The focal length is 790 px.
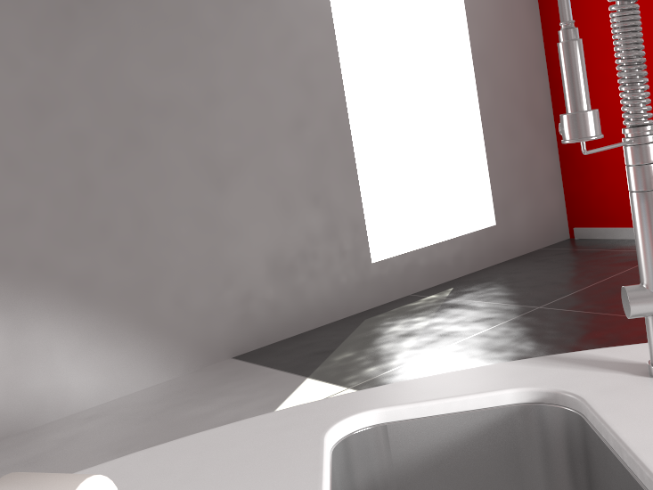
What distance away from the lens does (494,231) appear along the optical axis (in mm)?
6163

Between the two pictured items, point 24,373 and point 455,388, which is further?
point 24,373

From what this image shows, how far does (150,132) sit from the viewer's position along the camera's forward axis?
438 cm

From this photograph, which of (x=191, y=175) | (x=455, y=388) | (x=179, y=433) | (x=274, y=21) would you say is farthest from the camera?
(x=274, y=21)

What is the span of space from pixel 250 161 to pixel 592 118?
401cm

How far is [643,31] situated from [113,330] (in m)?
4.34

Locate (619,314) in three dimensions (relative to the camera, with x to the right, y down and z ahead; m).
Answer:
(1.59, 0.38, 4.34)

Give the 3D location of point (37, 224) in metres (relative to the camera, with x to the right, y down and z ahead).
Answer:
(-1.48, -0.10, 4.01)

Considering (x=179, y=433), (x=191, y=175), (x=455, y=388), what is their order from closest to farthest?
1. (x=455, y=388)
2. (x=179, y=433)
3. (x=191, y=175)

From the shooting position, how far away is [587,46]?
20.4 ft

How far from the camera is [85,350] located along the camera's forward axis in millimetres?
4180

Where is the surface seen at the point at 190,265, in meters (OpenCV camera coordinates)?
(-0.79, 0.11, 4.55)

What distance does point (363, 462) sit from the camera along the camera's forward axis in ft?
3.42

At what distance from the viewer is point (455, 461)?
1050 millimetres

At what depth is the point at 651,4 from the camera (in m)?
5.73

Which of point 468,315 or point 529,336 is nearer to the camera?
point 529,336

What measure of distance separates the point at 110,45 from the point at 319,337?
210cm

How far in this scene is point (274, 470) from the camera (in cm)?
91

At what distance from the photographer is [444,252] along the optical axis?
582 cm

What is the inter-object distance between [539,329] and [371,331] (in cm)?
101

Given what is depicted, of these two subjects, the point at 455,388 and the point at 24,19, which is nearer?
the point at 455,388

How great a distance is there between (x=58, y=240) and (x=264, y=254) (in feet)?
4.19

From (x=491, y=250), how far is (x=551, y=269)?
58cm
